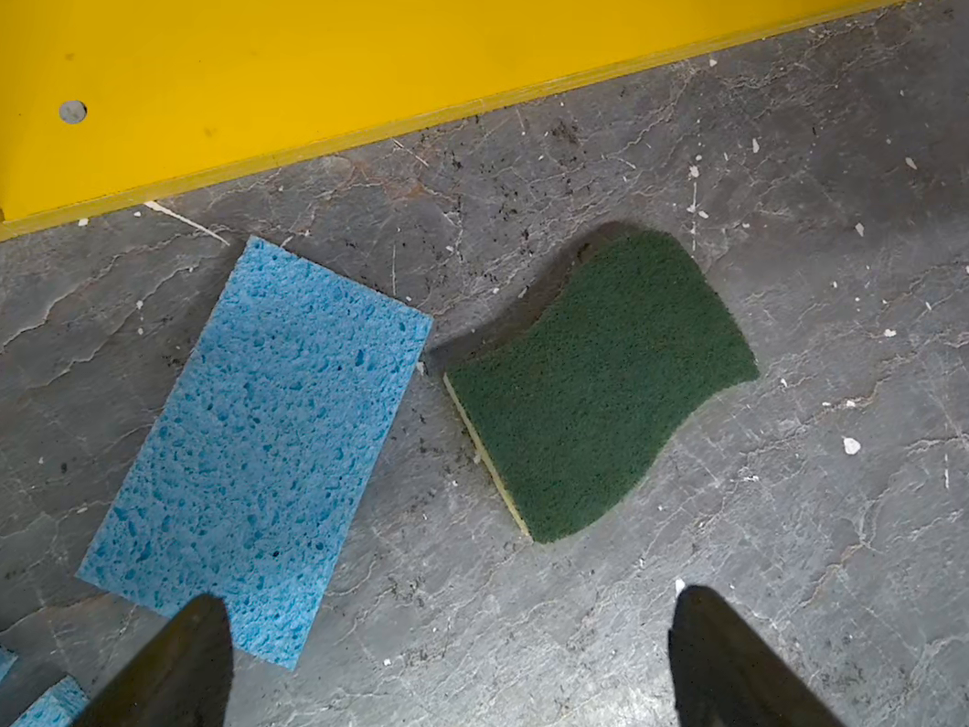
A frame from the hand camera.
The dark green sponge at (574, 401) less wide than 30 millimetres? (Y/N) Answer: N
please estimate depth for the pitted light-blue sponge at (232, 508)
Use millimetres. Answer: 208 millimetres
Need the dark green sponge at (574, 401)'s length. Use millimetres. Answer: 111 millimetres
